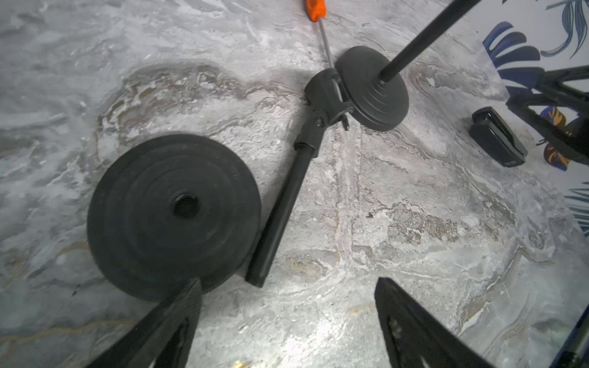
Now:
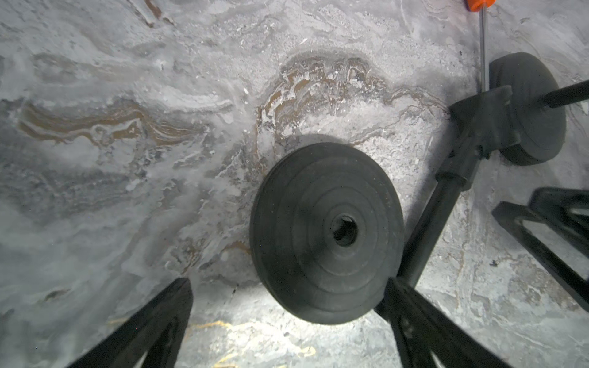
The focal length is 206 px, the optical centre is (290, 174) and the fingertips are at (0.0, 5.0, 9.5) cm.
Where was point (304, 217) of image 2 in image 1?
[136, 200]
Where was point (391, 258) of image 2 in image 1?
[243, 223]
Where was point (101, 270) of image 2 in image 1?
out of view
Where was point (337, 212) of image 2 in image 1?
[174, 191]
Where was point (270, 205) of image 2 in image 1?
[100, 196]
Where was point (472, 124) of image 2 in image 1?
[314, 102]
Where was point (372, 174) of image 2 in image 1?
[215, 154]
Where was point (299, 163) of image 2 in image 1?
[133, 155]
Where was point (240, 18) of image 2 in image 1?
[74, 44]
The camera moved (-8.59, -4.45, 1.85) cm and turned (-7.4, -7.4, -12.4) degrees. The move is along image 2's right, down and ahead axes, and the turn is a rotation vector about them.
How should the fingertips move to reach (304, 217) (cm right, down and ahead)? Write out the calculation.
In image 1: (136, 200)
Lens distortion: small
Without the rotation = (136, 200) rotated by (7.4, 7.4, 12.4) degrees = (175, 144)
Disparity in x = 175 - 304 = -129 px
Pixels from centre = 175 - 290 = -115 px
Depth = (focal length × move right - pixels from centre × move ahead) / disparity = (206 × (-8.59) - (-115) × 1.85) / (-129) = (-1769.54 - (-212.75)) / (-129) = -1556.79 / (-129) = 12.1 cm
Right of the camera = (x - centre x) × depth / focal length = (304 - 290) × 12.1 / 206 = 0.8 cm
Down from the camera = (y - centre y) × depth / focal length = (217 - 174) × 12.1 / 206 = 2.5 cm
Offset = (right, down, depth) - fingertips = (0.8, 2.5, 12.1) - (0.0, 5.0, 9.5) = (0.8, -2.5, 2.6) cm
Between the fingers? no
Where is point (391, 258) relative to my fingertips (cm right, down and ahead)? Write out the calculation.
In image 1: (243, 223)
Lens distortion: small
Without the rotation = (243, 223) rotated by (7.4, 7.4, 12.4) degrees = (265, 187)
Disparity in x = 265 - 391 = -126 px
Pixels from centre = 265 - 290 = -25 px
Depth = (focal length × move right - pixels from centre × move ahead) / disparity = (206 × (-8.59) - (-25) × 1.85) / (-126) = (-1769.54 - (-46.25)) / (-126) = -1723.29 / (-126) = 13.7 cm
Right of the camera ≈ 6.7 cm
Down from the camera ≈ 5.3 cm
Offset = (right, down, depth) - fingertips = (6.7, 5.3, 13.7) - (0.0, 5.0, 9.5) = (6.7, 0.3, 4.2) cm
Between the fingers? no
